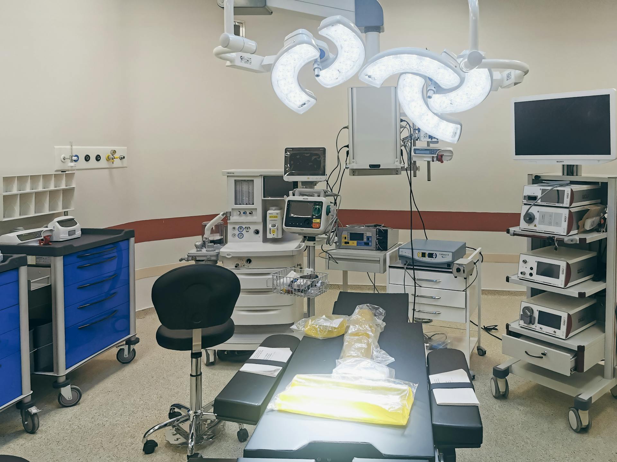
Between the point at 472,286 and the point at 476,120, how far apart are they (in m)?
2.20

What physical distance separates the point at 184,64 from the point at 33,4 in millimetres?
1614

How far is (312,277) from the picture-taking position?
9.75 ft

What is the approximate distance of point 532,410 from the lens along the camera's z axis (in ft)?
9.54

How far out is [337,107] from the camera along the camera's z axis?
209 inches

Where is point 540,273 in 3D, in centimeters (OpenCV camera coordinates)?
(133, 24, 286)

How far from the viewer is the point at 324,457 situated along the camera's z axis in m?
1.49

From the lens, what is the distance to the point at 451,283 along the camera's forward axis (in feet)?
10.8

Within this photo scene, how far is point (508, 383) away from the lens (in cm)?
328

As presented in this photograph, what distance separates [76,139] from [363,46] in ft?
9.76

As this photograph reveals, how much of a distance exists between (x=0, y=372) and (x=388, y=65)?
7.90ft

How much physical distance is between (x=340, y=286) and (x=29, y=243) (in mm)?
3284

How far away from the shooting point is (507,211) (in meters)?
5.11

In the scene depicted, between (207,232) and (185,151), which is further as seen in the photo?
(185,151)

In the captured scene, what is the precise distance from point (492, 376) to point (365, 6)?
229 centimetres

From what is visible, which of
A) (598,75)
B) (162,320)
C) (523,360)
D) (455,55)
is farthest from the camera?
(598,75)

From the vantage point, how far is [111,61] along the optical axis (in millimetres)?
4219

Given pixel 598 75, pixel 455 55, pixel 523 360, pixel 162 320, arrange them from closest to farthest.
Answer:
pixel 455 55
pixel 162 320
pixel 523 360
pixel 598 75

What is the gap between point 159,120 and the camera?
4.73m

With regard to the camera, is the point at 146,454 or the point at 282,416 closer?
the point at 282,416

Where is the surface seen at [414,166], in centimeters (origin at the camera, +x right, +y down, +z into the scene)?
(72, -44, 340)

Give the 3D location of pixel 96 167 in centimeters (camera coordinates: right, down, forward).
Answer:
(-171, -51, 404)

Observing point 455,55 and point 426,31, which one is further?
point 426,31
